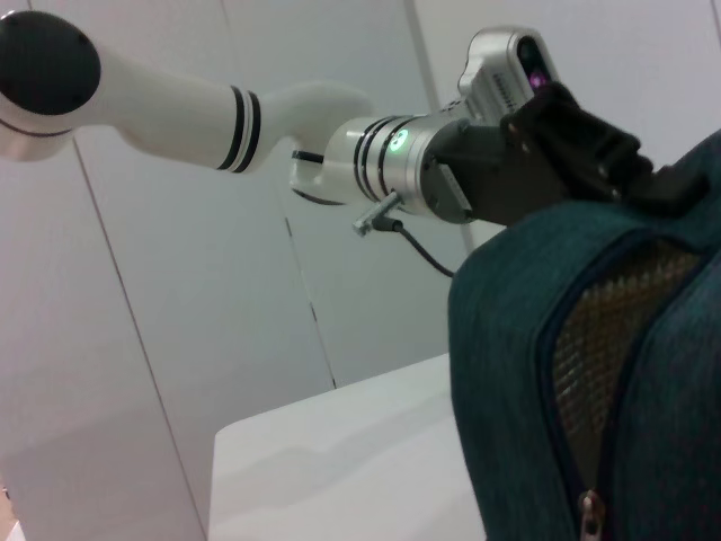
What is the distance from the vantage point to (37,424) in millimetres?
1443

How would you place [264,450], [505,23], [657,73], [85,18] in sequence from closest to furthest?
[264,450] < [657,73] < [505,23] < [85,18]

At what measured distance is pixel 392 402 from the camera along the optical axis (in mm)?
645

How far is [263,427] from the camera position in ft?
2.175

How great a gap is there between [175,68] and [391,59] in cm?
42.6

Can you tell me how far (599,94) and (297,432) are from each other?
552 millimetres

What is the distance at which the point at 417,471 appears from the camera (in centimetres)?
48.6

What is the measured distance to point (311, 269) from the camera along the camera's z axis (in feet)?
4.732

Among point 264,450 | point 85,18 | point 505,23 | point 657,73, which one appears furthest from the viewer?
point 85,18

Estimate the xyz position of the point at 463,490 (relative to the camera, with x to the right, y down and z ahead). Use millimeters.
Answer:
(61, 140, 440)

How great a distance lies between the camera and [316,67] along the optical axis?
1.360 metres

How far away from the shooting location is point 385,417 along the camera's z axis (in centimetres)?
60.9

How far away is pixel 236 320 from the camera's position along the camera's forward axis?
4.759ft

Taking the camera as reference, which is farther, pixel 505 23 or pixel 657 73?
pixel 505 23

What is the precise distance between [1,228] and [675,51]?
1.261 meters

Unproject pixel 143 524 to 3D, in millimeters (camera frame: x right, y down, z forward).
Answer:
(-485, 544, 1488)

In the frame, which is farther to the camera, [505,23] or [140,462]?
[140,462]

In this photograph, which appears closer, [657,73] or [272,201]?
[657,73]

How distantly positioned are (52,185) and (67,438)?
531mm

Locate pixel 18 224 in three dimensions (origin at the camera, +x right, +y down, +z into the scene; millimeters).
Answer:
(-706, -97, 1391)

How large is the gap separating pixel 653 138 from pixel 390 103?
68.2cm

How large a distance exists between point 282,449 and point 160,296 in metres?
0.924

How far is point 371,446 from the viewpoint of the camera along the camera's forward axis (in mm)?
551
